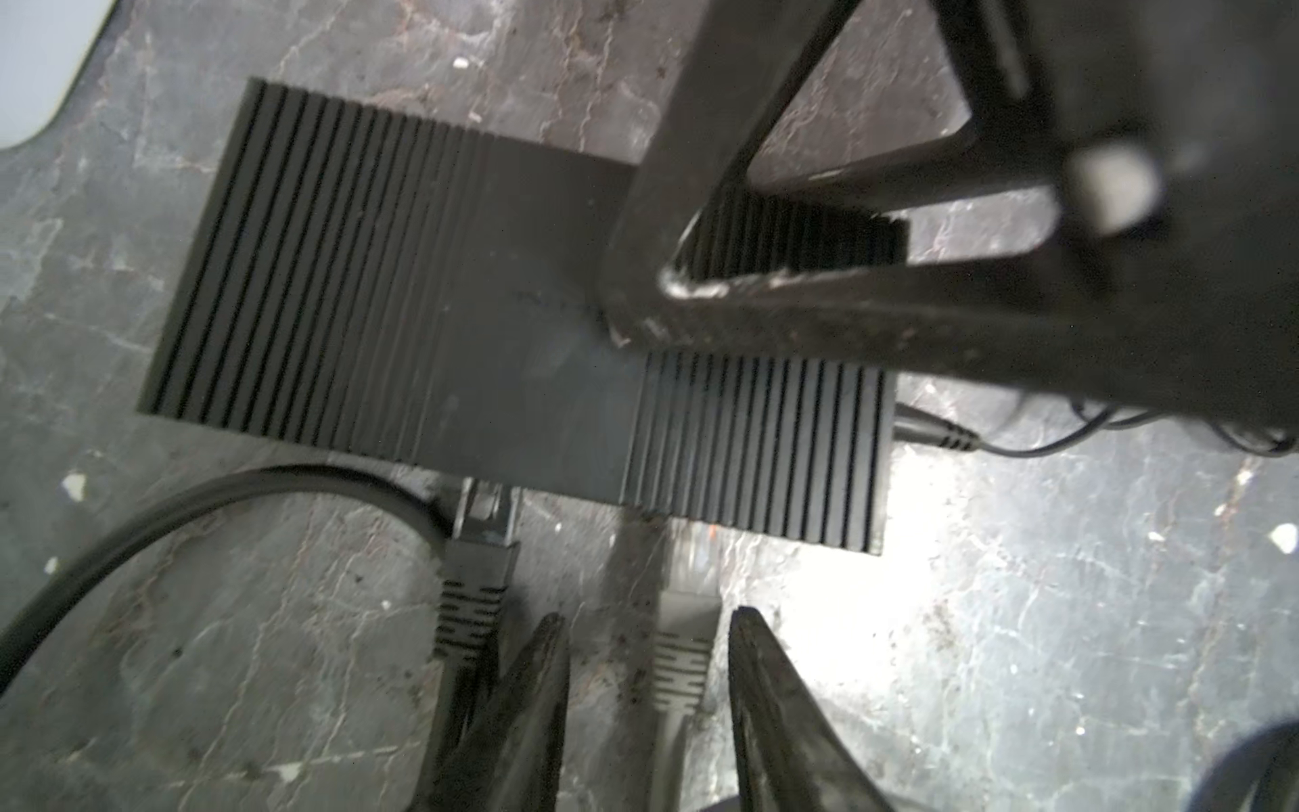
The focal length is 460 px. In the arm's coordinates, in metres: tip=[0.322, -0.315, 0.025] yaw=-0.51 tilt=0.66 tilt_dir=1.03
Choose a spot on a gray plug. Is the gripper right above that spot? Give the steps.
Gray plug: at (684, 618)
Going straight down, the gripper lands at: (642, 628)
Offset right in the image ≈ 0.009 m
Offset up in the image ≈ 0.005 m
Image right, in the arm's axes = (cos(yaw), sin(yaw)) = (cos(-0.51), sin(-0.51)) = (0.873, -0.488)
Image up, in the arm's axes = (-sin(yaw), cos(yaw)) = (0.488, 0.873)
Move = offset right × image right + offset up × image up = 0.009 × (0.873, -0.488) + 0.005 × (0.488, 0.873) = (0.010, 0.000) m
Goal = tip + move = (0.322, -0.315) + (0.010, 0.000) = (0.332, -0.315) m
Distance to move = √(0.010² + 0.000²) = 0.010 m
Lined up (within 0.02 m)? 0.010 < 0.02, so yes
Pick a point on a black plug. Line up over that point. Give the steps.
Black plug: at (479, 555)
Going straight down, the gripper lands at: (642, 628)
Offset right in the image ≈ -0.034 m
Offset up in the image ≈ 0.018 m
Image right, in the arm's axes = (cos(yaw), sin(yaw)) = (cos(-0.51), sin(-0.51)) = (0.873, -0.488)
Image up, in the arm's axes = (-sin(yaw), cos(yaw)) = (0.488, 0.873)
Move = offset right × image right + offset up × image up = -0.034 × (0.873, -0.488) + 0.018 × (0.488, 0.873) = (-0.021, 0.032) m
Goal = tip + move = (0.322, -0.315) + (-0.021, 0.032) = (0.301, -0.283) m
Distance to move = √((-0.021)² + 0.032²) = 0.038 m
Lined up already (within 0.02 m)? 0.038 ≥ 0.02, so no
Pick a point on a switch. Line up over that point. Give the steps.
Switch: at (450, 295)
Going straight down, the gripper lands at: (642, 628)
Offset right in the image ≈ -0.038 m
Offset up in the image ≈ 0.066 m
Image right, in the arm's axes = (cos(yaw), sin(yaw)) = (cos(-0.51), sin(-0.51)) = (0.873, -0.488)
Image up, in the arm's axes = (-sin(yaw), cos(yaw)) = (0.488, 0.873)
Move = offset right × image right + offset up × image up = -0.038 × (0.873, -0.488) + 0.066 × (0.488, 0.873) = (-0.001, 0.076) m
Goal = tip + move = (0.322, -0.315) + (-0.001, 0.076) = (0.321, -0.239) m
Distance to move = √((-0.001)² + 0.076²) = 0.076 m
Lined up already (within 0.02 m)? 0.076 ≥ 0.02, so no
